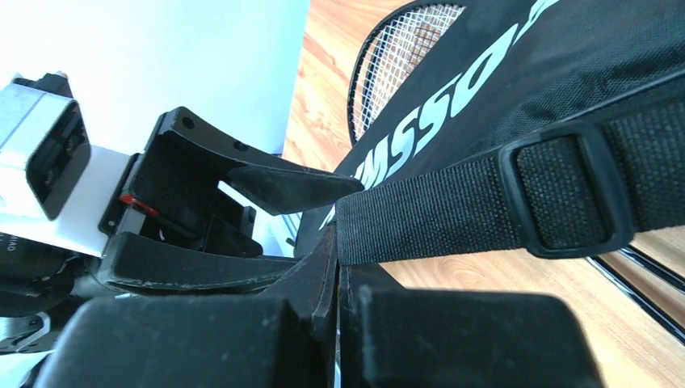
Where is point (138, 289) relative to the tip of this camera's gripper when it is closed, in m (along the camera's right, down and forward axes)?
(-0.082, 0.025, 0.002)

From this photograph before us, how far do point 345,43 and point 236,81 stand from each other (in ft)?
0.82

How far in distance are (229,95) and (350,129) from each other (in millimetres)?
305

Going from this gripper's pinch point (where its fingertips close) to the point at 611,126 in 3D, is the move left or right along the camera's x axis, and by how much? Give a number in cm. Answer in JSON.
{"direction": "right", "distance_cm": 6.0}

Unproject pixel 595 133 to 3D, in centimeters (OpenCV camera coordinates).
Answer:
(5.0, -1.1, 6.7)

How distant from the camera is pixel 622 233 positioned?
66 millimetres

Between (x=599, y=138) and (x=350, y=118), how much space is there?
1.190ft

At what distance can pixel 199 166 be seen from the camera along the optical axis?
207mm

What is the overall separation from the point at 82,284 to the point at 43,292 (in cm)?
2.1

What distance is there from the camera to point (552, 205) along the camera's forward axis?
7.2 centimetres

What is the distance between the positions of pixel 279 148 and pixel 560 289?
59.0 centimetres

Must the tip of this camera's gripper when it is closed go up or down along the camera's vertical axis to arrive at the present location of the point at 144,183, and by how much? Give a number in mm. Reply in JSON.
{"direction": "up", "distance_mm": 22}

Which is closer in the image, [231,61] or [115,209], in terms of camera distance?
[115,209]

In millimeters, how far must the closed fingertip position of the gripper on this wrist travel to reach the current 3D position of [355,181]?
76

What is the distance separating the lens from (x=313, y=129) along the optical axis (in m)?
0.55

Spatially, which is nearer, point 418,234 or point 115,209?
point 418,234

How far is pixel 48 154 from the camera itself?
13.6cm

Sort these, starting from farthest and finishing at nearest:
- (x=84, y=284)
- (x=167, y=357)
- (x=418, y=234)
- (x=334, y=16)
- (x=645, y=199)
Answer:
(x=334, y=16) > (x=84, y=284) > (x=418, y=234) > (x=645, y=199) > (x=167, y=357)

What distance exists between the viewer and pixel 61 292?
0.710ft

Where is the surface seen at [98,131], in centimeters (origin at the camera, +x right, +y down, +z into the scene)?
(-39.5, -9.9, 56.2)

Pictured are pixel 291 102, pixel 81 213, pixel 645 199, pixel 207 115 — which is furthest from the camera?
pixel 291 102

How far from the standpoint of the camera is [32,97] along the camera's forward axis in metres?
0.14

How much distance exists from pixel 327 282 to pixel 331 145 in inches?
16.58

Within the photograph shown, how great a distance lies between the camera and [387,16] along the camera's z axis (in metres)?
0.34

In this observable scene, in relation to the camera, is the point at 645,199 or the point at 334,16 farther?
the point at 334,16

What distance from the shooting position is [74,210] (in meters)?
0.16

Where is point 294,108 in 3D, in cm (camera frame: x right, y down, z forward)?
(-7.7, -14.5, 60.2)
